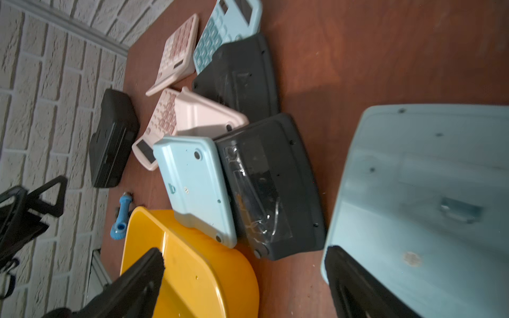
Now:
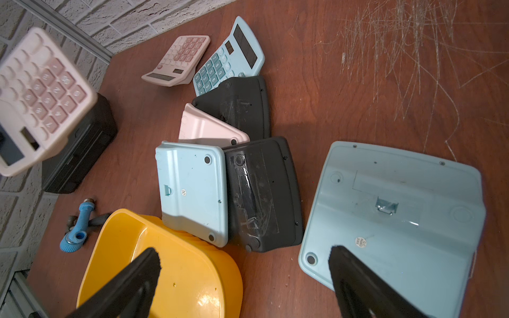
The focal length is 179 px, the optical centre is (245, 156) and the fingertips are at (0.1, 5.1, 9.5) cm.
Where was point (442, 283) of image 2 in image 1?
out of view
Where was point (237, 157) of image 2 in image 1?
[228, 149]
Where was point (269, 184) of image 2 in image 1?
[273, 178]
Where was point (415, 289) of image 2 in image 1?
out of view
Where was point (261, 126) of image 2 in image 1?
[266, 100]
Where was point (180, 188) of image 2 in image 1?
[182, 186]
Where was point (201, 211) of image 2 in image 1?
[205, 210]
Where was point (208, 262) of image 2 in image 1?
[206, 267]
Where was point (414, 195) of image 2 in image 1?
out of view
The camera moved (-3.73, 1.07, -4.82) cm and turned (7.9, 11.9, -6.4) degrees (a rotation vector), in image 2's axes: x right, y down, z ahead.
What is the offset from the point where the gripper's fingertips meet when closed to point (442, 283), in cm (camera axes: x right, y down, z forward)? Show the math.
Same point in image 1: out of view, so can't triangulate
Depth ≈ 14.2 cm
Right of the camera ≈ 15.7 cm
Down from the camera ≈ 9.5 cm
Offset = (right, down, depth) − fingertips = (15.7, 9.5, 14.2) − (0.1, 5.1, 9.5) = (15.6, 4.4, 4.7) cm
Between the fingers? no
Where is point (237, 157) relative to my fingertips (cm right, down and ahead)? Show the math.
Same point in image 1: (228, 149)
Lens distortion: small
With the camera's turn undone = (228, 149) rotated by (-7.9, -11.9, 6.4) degrees = (189, 170)
Shift in x = 189 − 237 = -48 px
Pixels from centre = 189 − 245 = -56 px
Depth = (focal length × move right − pixels from centre × move ahead) / shift = (179 × (-3.73) − (-56) × (-4.82)) / (-48) = (-667.67 − 269.92) / (-48) = -937.59 / (-48) = 19.5 cm
Right of the camera = (x − centre x) × depth / focal length = (237 − 245) × 19.5 / 179 = -0.9 cm
Down from the camera = (y − centre y) × depth / focal length = (157 − 156) × 19.5 / 179 = 0.1 cm
Offset = (right, down, depth) − fingertips = (-0.9, 0.1, 19.5) − (0.1, 5.1, 9.5) = (-1.0, -5.0, 10.0) cm
Between the fingers? no
